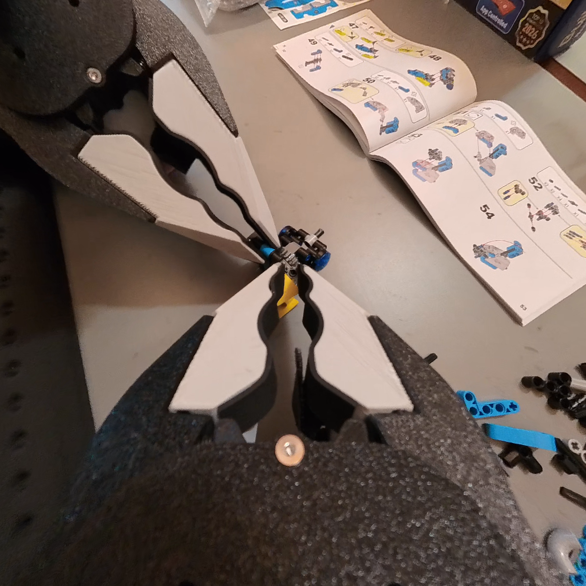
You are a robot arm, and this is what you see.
Which is farther from the spot the photo was taken from, the booklet at (x=444, y=133) or pixel (x=221, y=320)?
The booklet at (x=444, y=133).
Which is farther from the spot the photo was taken from, pixel (x=397, y=22) or pixel (x=466, y=351)?
Pixel (x=397, y=22).
Which is farther from the spot the photo was taken from, pixel (x=336, y=461) or pixel (x=47, y=450)?
Pixel (x=47, y=450).
Which is farther from the spot the photo was taken from, pixel (x=174, y=114) or pixel (x=54, y=366)?
Pixel (x=54, y=366).
